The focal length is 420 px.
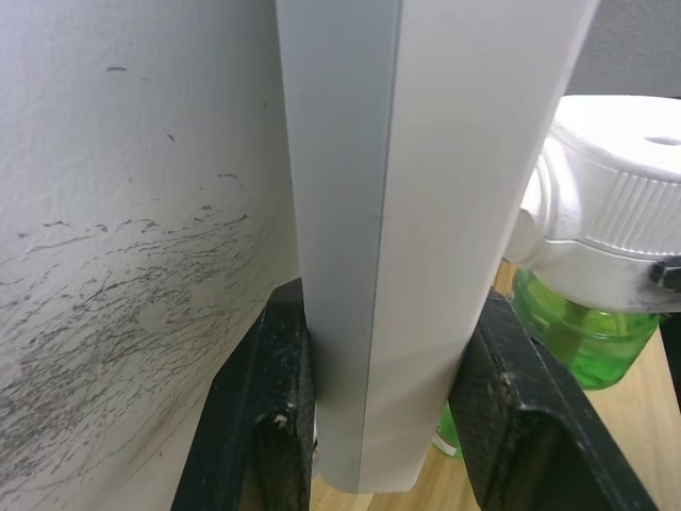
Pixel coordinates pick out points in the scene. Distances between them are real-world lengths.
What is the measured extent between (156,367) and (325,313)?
2.22 inches

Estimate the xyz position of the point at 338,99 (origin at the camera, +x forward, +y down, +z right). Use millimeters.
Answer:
(49, -18, 0)

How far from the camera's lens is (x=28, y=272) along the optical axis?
0.210 feet

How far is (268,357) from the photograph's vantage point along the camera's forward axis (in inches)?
2.57

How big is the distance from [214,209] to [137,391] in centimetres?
4.8

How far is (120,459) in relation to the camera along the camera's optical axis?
0.10 m

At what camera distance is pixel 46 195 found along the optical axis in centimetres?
6.2

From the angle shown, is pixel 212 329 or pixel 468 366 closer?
pixel 468 366

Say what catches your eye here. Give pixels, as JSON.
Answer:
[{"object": "green liquid bottle", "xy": [580, 341]}]

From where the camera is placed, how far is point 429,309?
0.06m

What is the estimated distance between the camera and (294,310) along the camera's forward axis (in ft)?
0.25

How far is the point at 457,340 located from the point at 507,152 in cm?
3.0

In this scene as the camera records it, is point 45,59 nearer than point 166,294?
Yes

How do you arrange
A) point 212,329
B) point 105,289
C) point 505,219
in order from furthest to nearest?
point 212,329 > point 105,289 > point 505,219

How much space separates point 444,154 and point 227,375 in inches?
1.75

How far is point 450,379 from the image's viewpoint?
0.243ft

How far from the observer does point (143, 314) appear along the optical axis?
89 mm

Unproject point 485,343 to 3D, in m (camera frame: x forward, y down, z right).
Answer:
(0.065, 0.014, 0.023)
